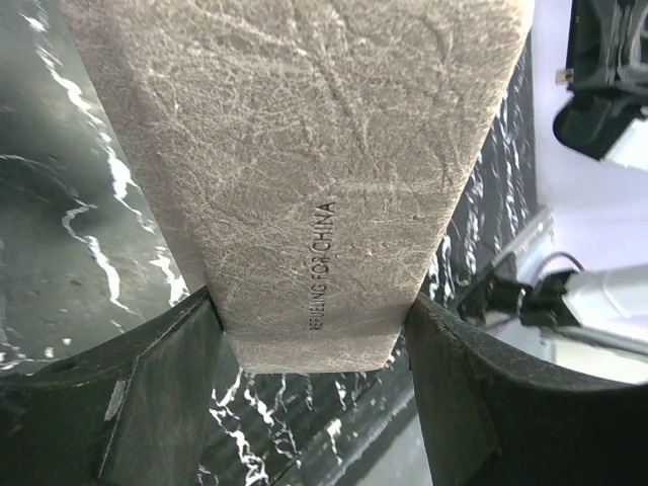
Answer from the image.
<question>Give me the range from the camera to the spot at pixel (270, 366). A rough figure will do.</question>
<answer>163 mm</answer>
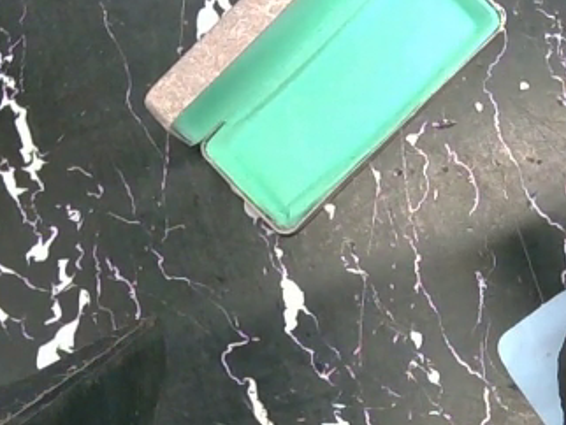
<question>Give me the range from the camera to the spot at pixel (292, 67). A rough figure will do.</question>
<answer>364 mm</answer>
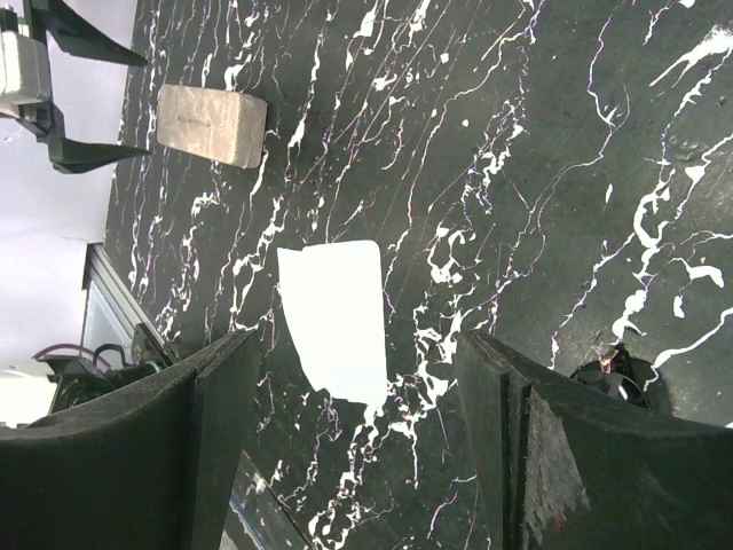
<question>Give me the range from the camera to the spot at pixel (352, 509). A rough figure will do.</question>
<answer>402 mm</answer>
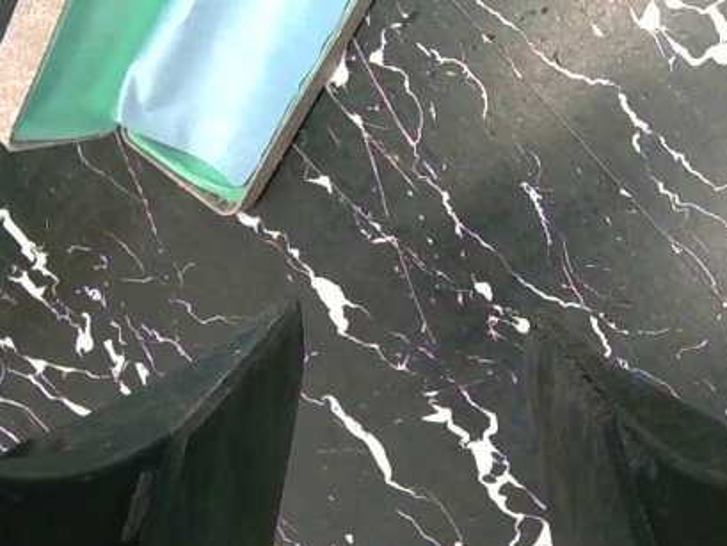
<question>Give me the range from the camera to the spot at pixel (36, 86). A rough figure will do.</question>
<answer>241 mm</answer>
